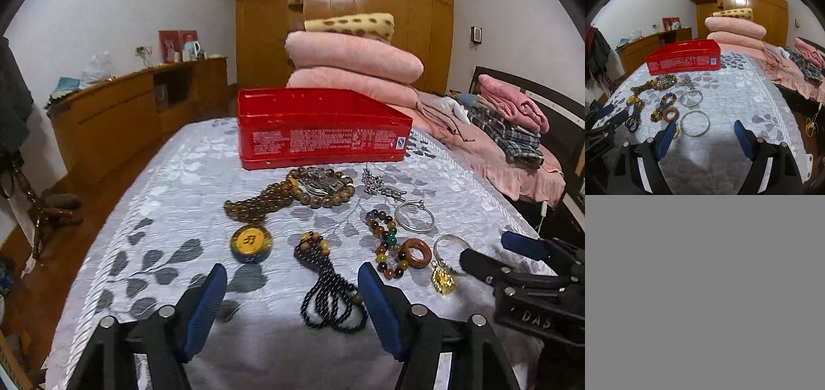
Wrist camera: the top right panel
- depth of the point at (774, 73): 61.8cm
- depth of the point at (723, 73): 26.0cm
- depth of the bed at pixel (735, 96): 18.8cm
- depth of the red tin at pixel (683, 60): 24.7cm
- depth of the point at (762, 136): 11.6cm
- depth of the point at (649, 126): 13.9cm
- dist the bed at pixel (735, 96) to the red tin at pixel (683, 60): 17.4cm
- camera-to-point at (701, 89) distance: 20.9cm
